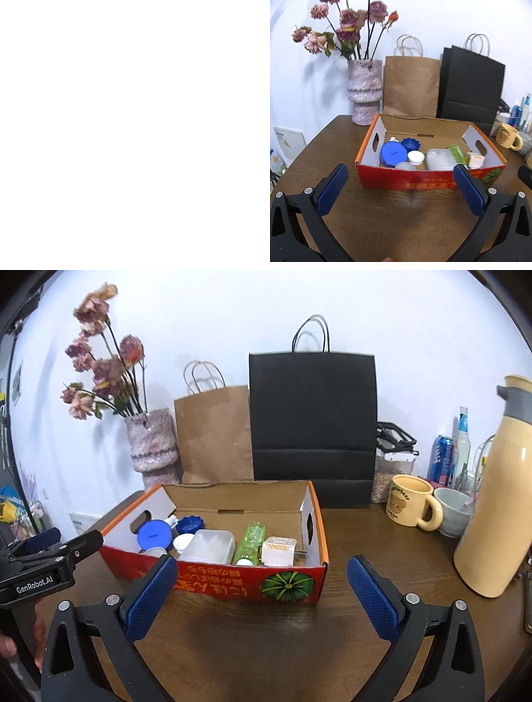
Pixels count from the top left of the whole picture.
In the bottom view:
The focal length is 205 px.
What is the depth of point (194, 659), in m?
0.15
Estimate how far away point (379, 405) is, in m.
0.41
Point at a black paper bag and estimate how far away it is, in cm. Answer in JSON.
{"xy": [312, 426], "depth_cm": 36.6}
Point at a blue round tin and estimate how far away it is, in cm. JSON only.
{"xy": [154, 534], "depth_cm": 30.8}
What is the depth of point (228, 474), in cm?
46.6
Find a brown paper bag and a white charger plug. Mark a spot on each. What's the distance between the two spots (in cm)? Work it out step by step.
Brown paper bag: at (214, 436), depth ≈ 44.5 cm
White charger plug: at (278, 551), depth ≈ 25.4 cm
Gap in the image plane ≈ 24.4 cm
Depth gap = 44.5 - 25.4 = 19.1 cm
Distance = √(gap in the image plane² + depth gap²) = √(24.4² + 19.1²) = 31.0 cm
